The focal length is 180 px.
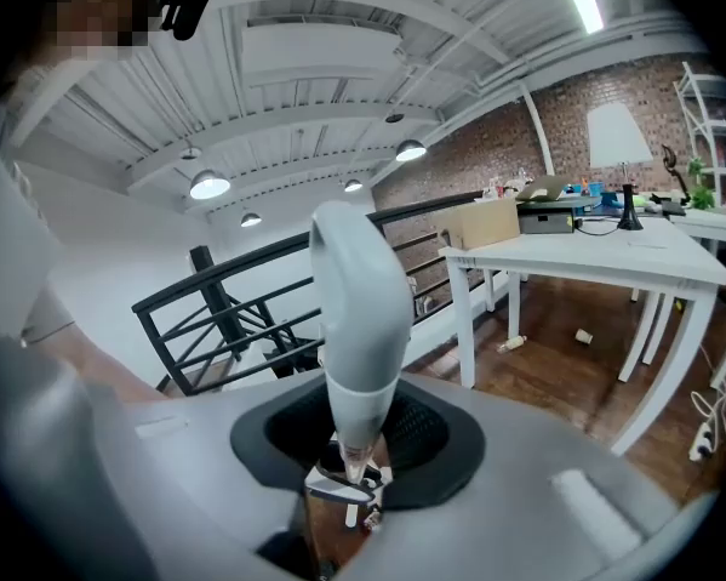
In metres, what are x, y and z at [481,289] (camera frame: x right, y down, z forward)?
(1.132, -0.001, 1.570)

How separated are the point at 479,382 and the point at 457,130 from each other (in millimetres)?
4191

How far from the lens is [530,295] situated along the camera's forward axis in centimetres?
135.4

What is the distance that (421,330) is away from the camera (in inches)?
52.25

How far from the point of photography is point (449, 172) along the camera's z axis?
3.291m

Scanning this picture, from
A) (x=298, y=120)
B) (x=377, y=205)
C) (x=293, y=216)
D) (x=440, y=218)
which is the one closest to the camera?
(x=440, y=218)

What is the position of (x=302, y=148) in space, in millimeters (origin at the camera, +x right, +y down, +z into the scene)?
(-1305, -3020, 3182)

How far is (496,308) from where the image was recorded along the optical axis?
140.3cm

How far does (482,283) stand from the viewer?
4.921 ft

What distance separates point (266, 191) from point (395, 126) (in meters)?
4.123

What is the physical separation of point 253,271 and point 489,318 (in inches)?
223.19

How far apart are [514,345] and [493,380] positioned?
0.971 feet

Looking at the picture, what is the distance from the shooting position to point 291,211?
5.327m

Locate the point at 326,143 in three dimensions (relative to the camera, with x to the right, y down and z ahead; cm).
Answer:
(-80.3, -320.4, 328.6)

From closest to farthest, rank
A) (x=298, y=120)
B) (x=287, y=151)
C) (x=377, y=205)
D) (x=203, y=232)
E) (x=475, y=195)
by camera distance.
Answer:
(x=475, y=195) < (x=298, y=120) < (x=287, y=151) < (x=203, y=232) < (x=377, y=205)

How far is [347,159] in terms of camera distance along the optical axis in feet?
13.136

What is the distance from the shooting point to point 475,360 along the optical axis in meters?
1.017

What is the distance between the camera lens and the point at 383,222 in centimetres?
101.0

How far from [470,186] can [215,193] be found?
14.231 ft

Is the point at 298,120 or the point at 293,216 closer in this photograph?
the point at 298,120

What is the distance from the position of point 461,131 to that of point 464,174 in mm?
852

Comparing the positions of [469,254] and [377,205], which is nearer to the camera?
[469,254]

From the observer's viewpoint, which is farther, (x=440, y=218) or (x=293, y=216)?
(x=293, y=216)
